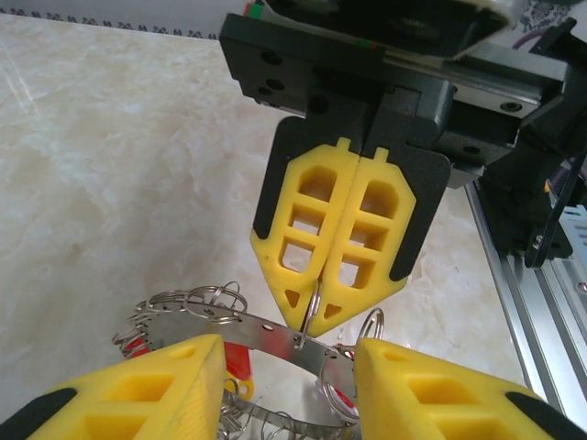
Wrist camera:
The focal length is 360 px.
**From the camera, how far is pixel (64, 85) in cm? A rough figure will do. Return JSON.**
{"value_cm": 43}

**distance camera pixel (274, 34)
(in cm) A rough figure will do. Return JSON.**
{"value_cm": 11}

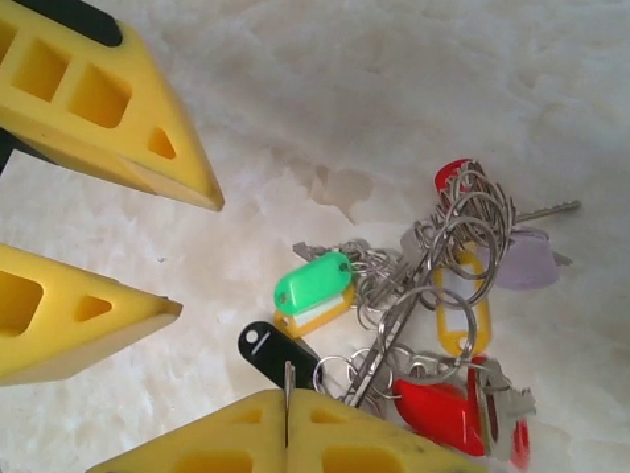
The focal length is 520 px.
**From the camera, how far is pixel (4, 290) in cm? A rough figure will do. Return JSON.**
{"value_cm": 9}

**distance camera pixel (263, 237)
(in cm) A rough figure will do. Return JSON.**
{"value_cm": 30}

